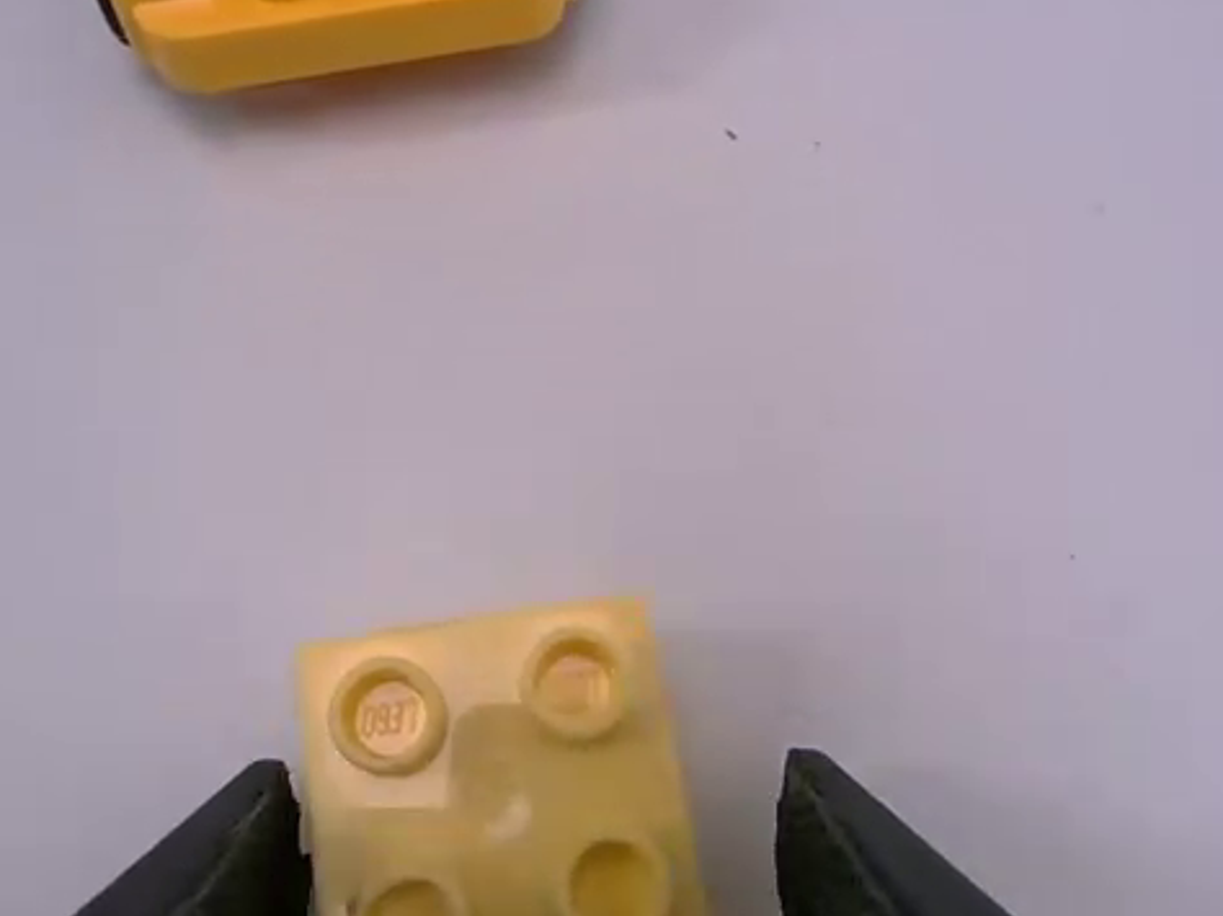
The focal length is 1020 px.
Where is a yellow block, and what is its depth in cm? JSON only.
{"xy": [507, 863], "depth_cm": 8.5}
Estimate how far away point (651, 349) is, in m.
0.12
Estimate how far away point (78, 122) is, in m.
0.13
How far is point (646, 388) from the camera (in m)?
0.12
